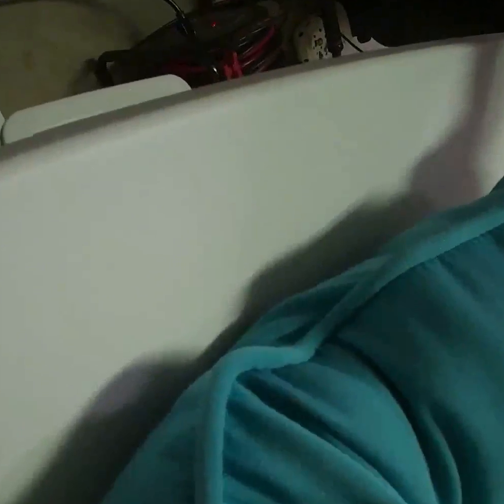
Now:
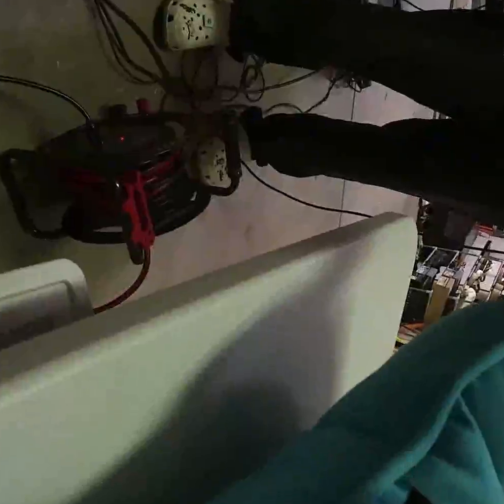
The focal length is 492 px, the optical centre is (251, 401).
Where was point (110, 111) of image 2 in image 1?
[199, 1]
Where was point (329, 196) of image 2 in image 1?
hidden
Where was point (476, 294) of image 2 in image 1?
out of view
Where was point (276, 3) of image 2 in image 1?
out of view
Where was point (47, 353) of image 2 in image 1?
[178, 102]
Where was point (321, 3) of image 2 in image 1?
out of view
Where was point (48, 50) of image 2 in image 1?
out of view
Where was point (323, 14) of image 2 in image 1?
out of view
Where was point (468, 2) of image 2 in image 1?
out of view
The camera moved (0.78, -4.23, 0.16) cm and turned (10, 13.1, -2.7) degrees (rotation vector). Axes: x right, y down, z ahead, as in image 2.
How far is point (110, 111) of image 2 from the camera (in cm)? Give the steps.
In image 1: (199, 1)
Lens distortion: too large to triangulate
Estimated depth ≈ 97.8 cm
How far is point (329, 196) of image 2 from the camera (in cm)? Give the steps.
In image 1: hidden, so can't triangulate
Estimated depth ≈ 206.4 cm
